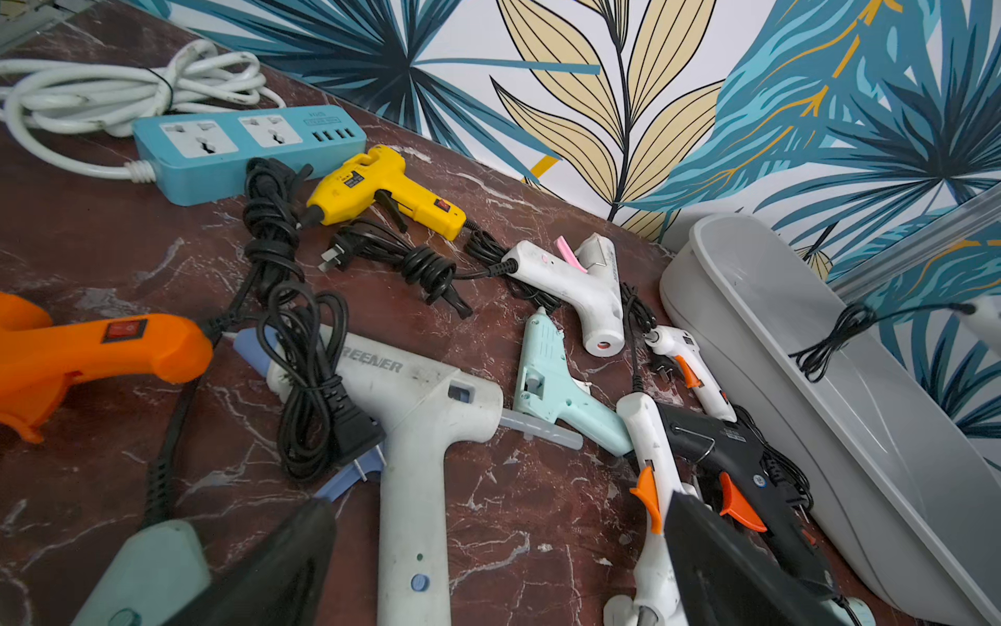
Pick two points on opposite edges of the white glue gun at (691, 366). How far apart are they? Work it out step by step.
True size ≈ 12.8 cm
Endpoints: (657, 326), (735, 416)
Size in the image = √((735 − 657)² + (416 − 326)²) = 119 px
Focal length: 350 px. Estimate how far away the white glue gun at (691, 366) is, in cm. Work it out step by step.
Depth = focal length × true size / size in the image = 350 × 12.8 / 119 = 37.6 cm
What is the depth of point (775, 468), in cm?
37.1
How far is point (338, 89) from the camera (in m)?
0.42
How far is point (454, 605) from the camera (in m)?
0.20
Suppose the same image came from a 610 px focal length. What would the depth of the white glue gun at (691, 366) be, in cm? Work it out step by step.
Depth = focal length × true size / size in the image = 610 × 12.8 / 119 = 65.6 cm
